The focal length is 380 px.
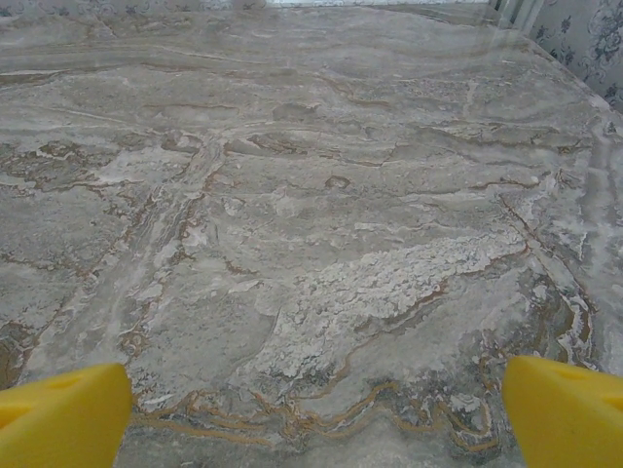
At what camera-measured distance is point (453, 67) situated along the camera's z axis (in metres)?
0.329

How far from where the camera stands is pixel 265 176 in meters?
0.227

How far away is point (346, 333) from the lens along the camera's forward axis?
165 millimetres

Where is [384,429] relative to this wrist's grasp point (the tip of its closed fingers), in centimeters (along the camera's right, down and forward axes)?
(2.6, 3.8, 4.8)

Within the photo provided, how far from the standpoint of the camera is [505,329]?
0.558 feet

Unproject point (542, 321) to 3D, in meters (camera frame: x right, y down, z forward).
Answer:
(0.106, 0.040, 0.173)

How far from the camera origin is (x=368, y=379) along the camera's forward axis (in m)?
0.153

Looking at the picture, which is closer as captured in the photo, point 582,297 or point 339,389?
point 339,389

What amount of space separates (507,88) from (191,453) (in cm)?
33.5

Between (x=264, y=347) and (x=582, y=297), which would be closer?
(x=264, y=347)

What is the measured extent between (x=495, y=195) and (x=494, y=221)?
2.2cm

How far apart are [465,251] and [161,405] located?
15.8 centimetres

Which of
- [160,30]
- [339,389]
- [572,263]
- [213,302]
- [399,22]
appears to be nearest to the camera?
[339,389]

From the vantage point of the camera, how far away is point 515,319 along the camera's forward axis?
0.173 m

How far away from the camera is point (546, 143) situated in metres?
0.264

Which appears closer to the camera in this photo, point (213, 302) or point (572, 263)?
point (213, 302)

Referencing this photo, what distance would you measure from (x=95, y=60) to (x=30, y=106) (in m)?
0.072

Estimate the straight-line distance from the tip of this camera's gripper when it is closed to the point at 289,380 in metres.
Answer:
0.063

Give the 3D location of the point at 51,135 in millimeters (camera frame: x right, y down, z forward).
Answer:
(-169, -64, 243)

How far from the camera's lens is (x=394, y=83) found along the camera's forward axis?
30.7 centimetres

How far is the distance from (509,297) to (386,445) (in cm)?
9.2

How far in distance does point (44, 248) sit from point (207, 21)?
279mm

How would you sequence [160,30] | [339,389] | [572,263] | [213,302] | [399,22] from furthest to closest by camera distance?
[399,22], [160,30], [572,263], [213,302], [339,389]

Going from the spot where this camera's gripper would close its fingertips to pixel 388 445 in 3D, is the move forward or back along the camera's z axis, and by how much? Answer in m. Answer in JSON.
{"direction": "forward", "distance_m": 0.045}

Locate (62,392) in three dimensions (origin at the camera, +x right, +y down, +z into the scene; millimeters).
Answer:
(-50, 31, 75)

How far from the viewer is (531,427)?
8.4cm

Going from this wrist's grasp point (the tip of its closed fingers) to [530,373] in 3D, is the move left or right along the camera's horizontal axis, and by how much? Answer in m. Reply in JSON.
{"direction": "right", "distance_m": 0.047}
